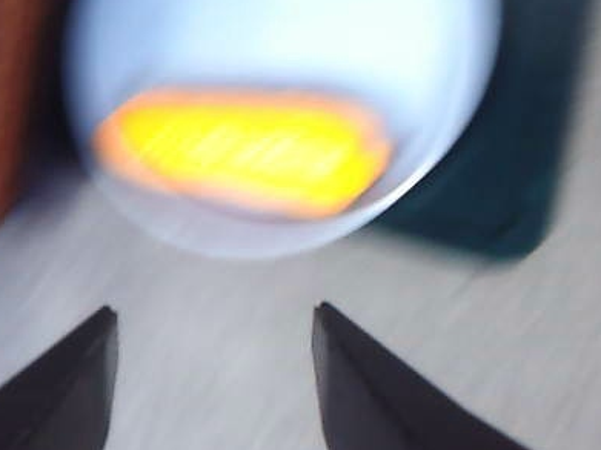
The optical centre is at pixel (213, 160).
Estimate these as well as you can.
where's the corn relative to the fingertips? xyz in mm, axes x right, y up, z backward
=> 11, 33, -182
